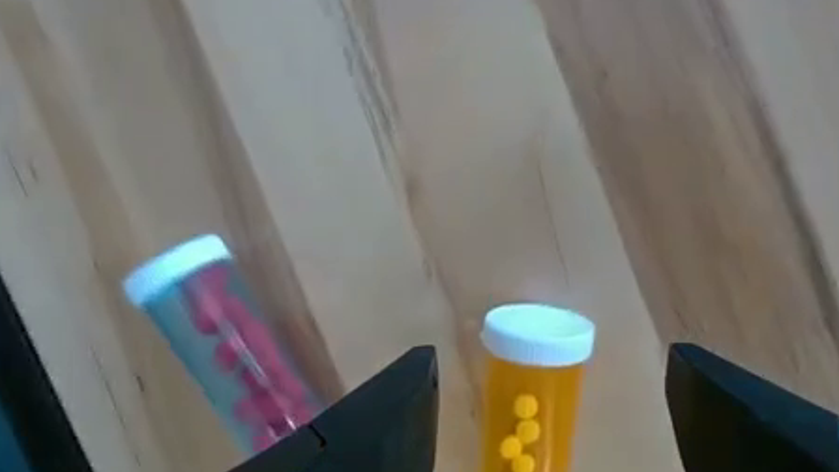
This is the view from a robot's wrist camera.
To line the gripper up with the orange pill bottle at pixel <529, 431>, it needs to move 5 millimetres to the left.
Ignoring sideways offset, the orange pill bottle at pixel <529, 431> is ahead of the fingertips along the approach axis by 27 millimetres.
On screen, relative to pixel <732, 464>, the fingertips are higher.
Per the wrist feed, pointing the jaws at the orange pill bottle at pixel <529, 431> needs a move down.
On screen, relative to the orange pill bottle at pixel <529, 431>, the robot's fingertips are higher.
